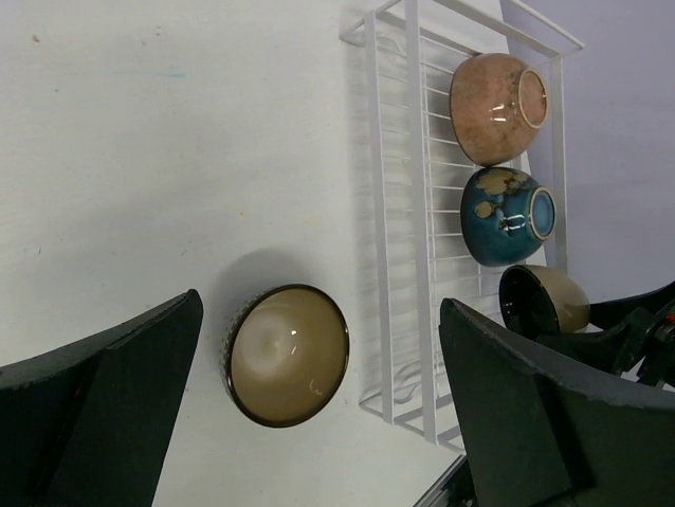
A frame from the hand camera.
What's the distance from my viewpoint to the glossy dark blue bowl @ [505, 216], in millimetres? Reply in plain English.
Estimated at 447 mm.
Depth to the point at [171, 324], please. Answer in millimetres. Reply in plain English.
Depth: 122 mm.
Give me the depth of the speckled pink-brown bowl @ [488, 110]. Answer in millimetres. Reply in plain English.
It's 443 mm away.
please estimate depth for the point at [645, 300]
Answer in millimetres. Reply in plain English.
The point at [645, 300] sits about 384 mm away.
